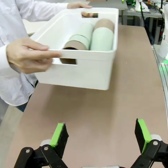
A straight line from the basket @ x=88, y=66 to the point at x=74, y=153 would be 29 cm long.
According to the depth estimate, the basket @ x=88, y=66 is 31 cm from the camera.
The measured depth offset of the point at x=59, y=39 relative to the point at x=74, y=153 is 11 cm.
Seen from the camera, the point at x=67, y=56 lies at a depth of 29 cm.
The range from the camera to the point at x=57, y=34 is 47 cm.
